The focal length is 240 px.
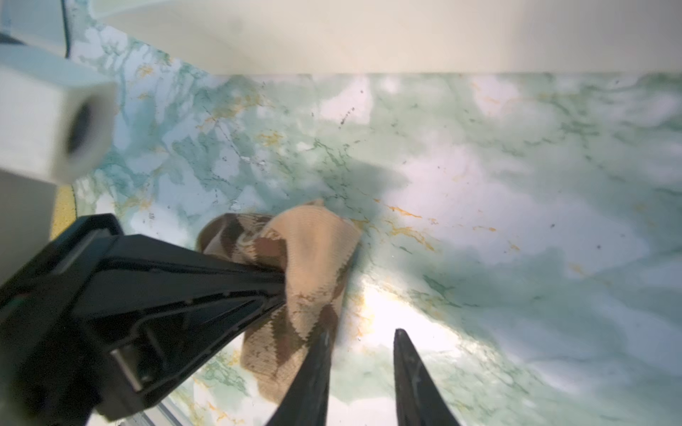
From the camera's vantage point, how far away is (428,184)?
0.13 m

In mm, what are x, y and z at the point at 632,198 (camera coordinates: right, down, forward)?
(111, -3, 96)

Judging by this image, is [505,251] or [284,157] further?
[284,157]

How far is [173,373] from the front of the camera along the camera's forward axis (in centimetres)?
11.3

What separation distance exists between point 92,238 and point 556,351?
9.11 inches

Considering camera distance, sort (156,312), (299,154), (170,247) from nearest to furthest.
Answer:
(156,312) < (170,247) < (299,154)

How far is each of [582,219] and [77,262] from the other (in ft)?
0.70

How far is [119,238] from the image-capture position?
0.374 ft

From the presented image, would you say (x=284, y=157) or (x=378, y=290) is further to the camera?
(x=284, y=157)

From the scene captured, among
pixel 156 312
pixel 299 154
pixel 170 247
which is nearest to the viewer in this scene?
pixel 156 312

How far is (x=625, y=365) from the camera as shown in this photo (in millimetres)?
99

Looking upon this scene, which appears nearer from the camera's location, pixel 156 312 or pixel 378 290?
pixel 156 312

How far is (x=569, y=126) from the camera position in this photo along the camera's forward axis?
0.340 feet

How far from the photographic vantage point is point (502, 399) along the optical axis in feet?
0.39

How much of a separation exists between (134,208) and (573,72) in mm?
367

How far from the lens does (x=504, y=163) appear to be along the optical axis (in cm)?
11.4

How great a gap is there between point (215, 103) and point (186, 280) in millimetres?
147

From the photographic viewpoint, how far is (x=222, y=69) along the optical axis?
0.18m

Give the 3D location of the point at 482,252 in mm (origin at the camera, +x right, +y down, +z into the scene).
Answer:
(61, 21, 119)

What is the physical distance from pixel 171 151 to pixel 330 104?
0.17m

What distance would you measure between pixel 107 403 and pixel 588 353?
0.21 metres

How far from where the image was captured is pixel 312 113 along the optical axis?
0.16 metres

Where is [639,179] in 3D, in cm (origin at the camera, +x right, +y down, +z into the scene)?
(11.2, -1.1, 9.5)
